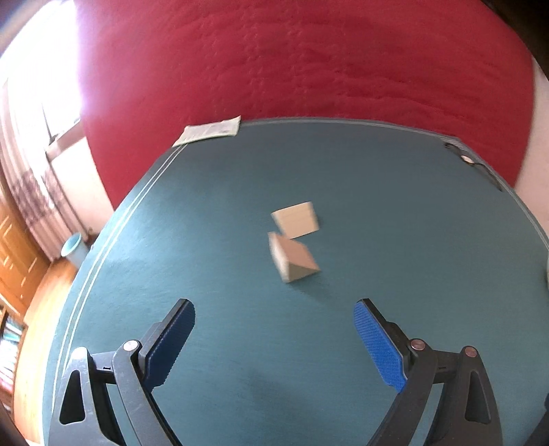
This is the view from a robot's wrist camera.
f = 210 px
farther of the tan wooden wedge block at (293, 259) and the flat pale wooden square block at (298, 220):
The flat pale wooden square block.
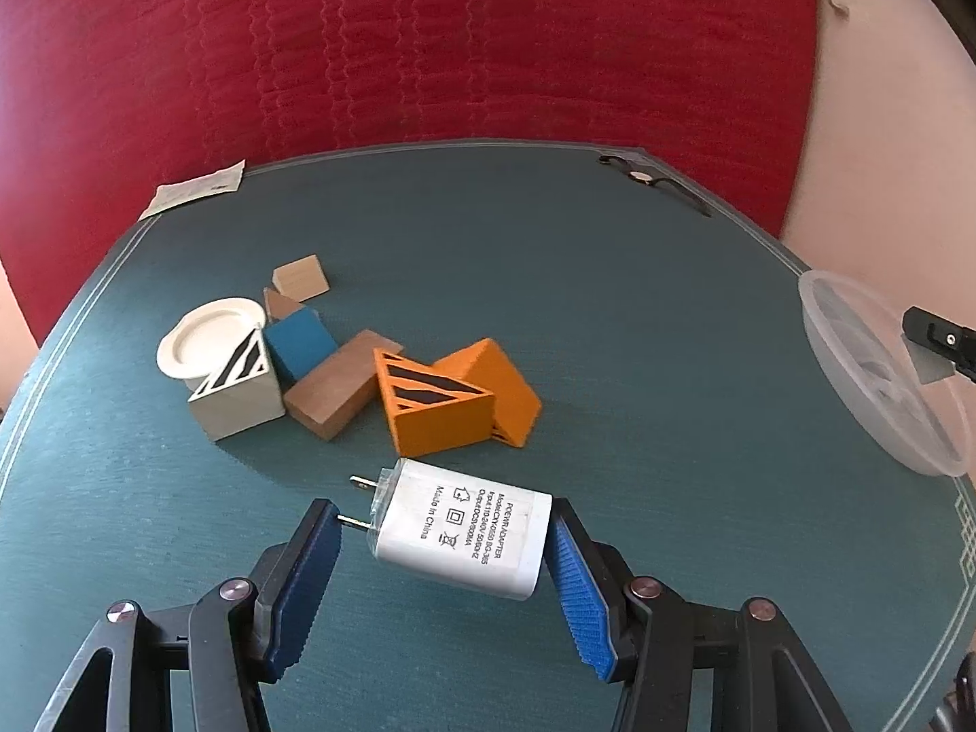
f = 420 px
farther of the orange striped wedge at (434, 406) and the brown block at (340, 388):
The brown block.
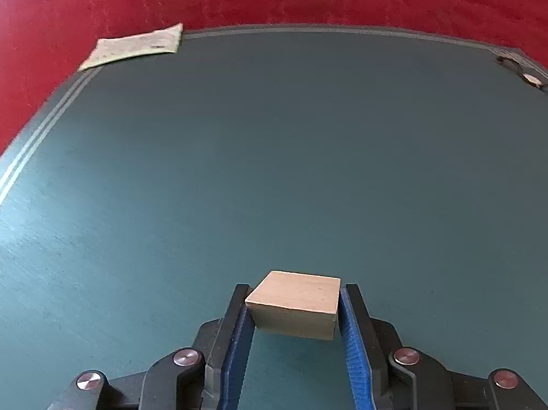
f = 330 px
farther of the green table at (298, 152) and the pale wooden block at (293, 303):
The green table.
